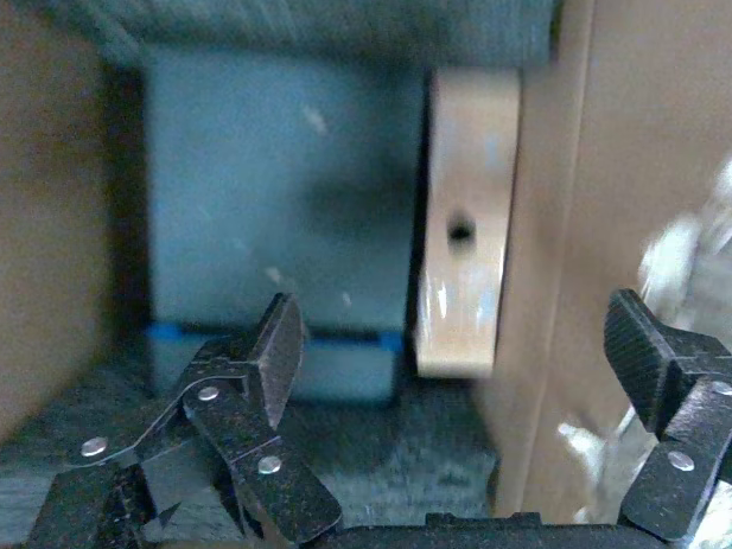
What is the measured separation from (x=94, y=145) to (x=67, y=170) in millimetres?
28

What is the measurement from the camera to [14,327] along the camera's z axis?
29.2cm

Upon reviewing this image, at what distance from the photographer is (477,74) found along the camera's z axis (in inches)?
11.26

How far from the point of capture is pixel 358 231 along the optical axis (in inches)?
12.61

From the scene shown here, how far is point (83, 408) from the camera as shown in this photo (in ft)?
1.038

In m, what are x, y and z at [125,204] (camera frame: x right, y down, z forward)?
(-0.163, -0.048, 0.373)

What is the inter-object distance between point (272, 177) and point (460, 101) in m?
0.118

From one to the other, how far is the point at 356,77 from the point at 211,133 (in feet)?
0.292

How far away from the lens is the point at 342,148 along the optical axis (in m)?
0.309

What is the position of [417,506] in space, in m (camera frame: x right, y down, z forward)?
(0.028, 0.127, 0.278)

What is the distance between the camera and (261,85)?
30.1 centimetres

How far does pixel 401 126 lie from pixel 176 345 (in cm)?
18.9

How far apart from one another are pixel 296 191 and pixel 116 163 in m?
0.134

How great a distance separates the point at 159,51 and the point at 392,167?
14.2 centimetres

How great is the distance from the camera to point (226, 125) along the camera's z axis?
30.7cm

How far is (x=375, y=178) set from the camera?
1.025ft

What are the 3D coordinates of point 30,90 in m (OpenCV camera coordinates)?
(-0.174, -0.096, 0.289)

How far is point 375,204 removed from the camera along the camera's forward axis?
0.316 metres
